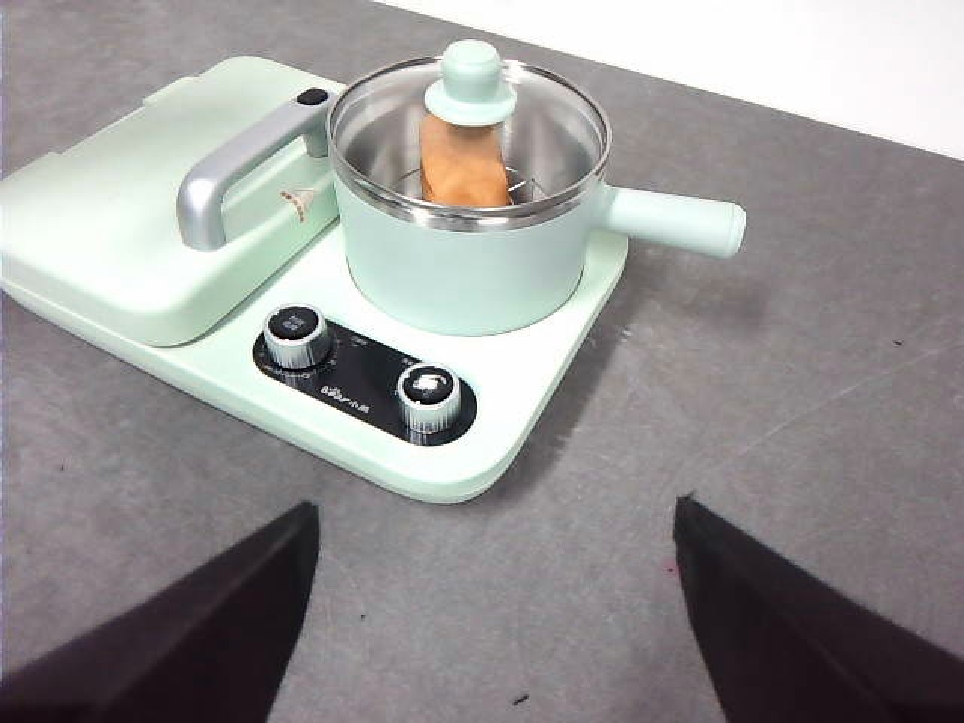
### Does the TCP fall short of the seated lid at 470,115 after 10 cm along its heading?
yes

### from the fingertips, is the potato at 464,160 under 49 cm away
yes

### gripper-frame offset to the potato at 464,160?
1.7 cm to the left, 3.9 cm up and 28.4 cm forward

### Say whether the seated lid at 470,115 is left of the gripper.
yes

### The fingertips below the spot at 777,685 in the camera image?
no

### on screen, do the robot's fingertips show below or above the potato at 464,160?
below

